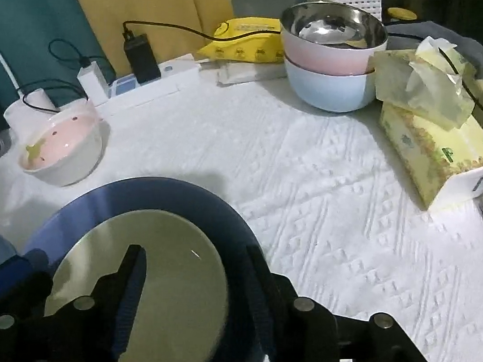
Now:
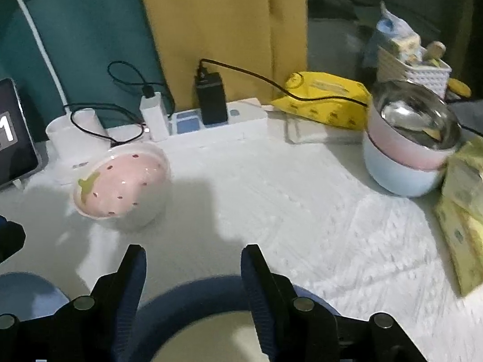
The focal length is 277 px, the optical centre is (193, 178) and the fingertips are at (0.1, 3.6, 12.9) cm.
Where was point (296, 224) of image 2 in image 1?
[223, 152]
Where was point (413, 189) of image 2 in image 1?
[345, 102]
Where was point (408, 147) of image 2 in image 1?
[324, 53]
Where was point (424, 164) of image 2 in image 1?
[345, 67]
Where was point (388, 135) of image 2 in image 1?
[304, 48]
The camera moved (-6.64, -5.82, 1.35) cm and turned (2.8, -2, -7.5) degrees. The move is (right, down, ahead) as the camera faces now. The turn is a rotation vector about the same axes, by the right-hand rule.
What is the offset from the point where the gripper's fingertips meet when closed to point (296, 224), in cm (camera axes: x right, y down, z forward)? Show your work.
Match in image 1: (223, 152)
Lens distortion: too large to triangulate
Estimated depth ≈ 28.4 cm
Right of the camera ≈ 11.2 cm
Down from the camera ≈ 5.0 cm
From the fingertips = (right, down, depth) - fingertips = (11.2, 5.0, 28.4) - (0.1, 3.6, 12.9) = (11.1, 1.4, 15.5) cm
Would closing now pinch that exact spot? no
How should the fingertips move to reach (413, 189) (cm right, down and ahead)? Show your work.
Match in image 1: (345, 102)
Lens distortion: too large to triangulate
Estimated depth ≈ 23.2 cm
Right of the camera ≈ 24.1 cm
Down from the camera ≈ 1.2 cm
From the fingertips = (right, down, depth) - fingertips = (24.1, 1.2, 23.2) - (0.1, 3.6, 12.9) = (24.0, -2.4, 10.3) cm
Would closing now pinch that exact spot? no
